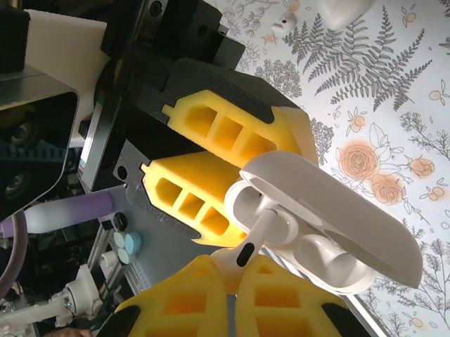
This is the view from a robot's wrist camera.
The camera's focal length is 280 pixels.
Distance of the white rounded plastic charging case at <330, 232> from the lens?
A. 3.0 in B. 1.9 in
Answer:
A
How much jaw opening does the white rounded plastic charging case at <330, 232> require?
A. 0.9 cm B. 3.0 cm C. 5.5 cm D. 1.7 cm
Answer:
C
